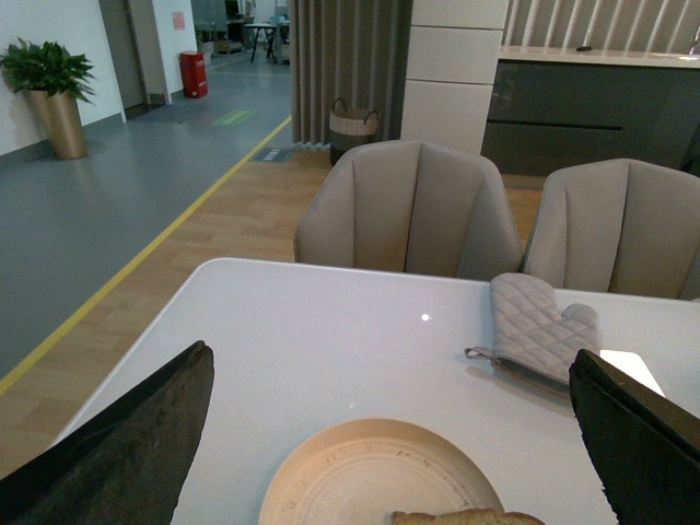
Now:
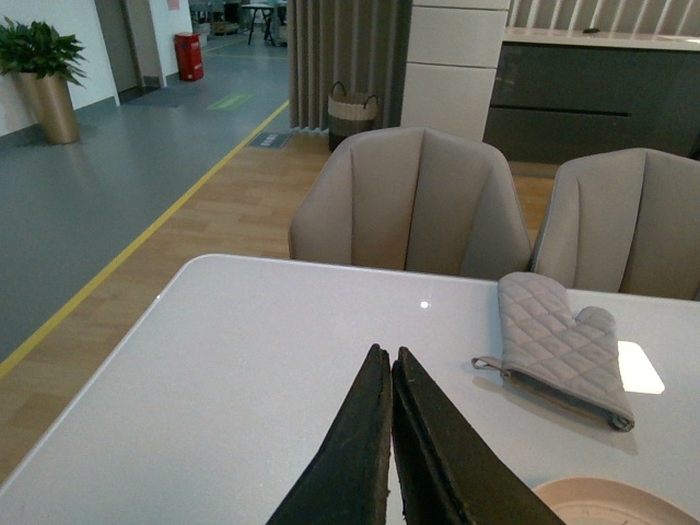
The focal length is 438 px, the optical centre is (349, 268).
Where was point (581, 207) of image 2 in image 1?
[568, 213]
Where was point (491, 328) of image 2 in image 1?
[484, 324]
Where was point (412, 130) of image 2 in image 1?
[410, 143]
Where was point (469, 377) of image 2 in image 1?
[463, 367]
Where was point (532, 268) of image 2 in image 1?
[523, 270]
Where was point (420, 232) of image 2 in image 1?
[418, 237]
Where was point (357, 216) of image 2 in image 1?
[358, 222]
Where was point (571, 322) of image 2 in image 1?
[557, 317]
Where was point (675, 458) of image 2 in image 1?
hidden
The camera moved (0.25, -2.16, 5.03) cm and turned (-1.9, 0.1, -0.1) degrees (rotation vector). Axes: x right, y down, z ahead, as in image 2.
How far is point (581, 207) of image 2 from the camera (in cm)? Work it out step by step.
Same point in image 1: (568, 213)
Lens distortion: small
With the camera's turn undone = (568, 213) rotated by (1.9, -0.1, 0.1) degrees = (568, 199)
Shift in x = 568 - 581 = -13 px
Pixels from centre = 568 - 349 = 219 px
Depth = (focal length * move right - pixels from centre * move ahead) / shift = (438 * 0.25 - 219 * 5.03) / (-13) = (109.5 - 1101.57) / (-13) = -992.07 / (-13) = 76.3 cm
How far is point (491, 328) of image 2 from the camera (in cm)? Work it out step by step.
Same point in image 1: (484, 324)
Lens distortion: small
With the camera's turn undone = (484, 324) rotated by (1.9, -0.1, 0.1) degrees = (483, 310)
Shift in y = 310 - 328 = -18 px
Pixels from centre = 310 - 268 = 42 px
Depth = (focal length * move down - pixels from centre * move ahead) / shift = (438 * (-2.16) - 42 * 5.03) / (-18) = (-946.08 - 211.26) / (-18) = -1157.34 / (-18) = 64.3 cm
